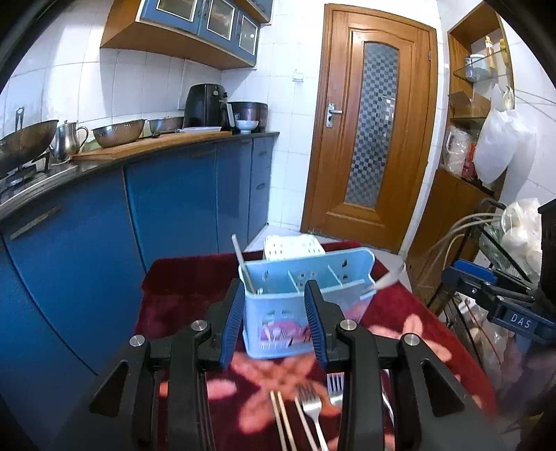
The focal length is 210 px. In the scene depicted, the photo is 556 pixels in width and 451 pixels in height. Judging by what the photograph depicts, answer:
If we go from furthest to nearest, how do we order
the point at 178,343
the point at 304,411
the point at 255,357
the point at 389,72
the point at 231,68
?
the point at 231,68
the point at 389,72
the point at 255,357
the point at 304,411
the point at 178,343

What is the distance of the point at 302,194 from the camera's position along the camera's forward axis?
5.453ft

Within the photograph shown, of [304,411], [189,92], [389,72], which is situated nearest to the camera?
[304,411]

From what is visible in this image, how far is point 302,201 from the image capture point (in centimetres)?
169.1

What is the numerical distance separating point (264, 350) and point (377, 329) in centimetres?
21.1

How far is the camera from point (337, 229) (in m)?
1.683

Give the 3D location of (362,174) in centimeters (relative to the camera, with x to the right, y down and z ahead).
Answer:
(62.9, -42.1, 144.7)

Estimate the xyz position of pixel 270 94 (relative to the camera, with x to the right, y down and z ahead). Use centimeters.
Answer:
(-4.8, -102.6, 136.1)

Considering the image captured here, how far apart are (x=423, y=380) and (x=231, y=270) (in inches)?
17.28

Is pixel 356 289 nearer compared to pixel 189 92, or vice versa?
pixel 356 289

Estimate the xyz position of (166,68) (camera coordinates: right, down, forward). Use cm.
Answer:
(-65.5, -96.8, 86.1)

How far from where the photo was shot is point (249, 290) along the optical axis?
0.261m

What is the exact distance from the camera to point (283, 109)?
1.396 m

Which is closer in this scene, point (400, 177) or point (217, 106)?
point (217, 106)

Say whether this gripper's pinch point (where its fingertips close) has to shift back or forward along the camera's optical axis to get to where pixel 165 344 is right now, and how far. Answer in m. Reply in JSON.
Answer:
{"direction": "back", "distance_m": 0.063}

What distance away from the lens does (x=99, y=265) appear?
415mm

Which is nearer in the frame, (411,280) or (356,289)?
(356,289)

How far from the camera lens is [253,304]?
0.730ft

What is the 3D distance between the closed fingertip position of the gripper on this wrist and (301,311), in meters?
0.130

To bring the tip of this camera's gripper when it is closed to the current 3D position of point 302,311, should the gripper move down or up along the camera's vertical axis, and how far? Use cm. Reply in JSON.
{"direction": "down", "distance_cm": 6.0}

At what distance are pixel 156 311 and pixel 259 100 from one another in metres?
1.573

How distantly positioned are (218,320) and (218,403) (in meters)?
0.219

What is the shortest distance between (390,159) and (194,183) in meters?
1.298

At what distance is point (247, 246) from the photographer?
4.969 feet

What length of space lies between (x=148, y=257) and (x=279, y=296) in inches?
22.69

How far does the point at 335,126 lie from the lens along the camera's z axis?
52.97 inches

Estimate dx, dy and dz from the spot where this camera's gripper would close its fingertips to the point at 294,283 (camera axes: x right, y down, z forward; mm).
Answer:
(24, 38, 162)
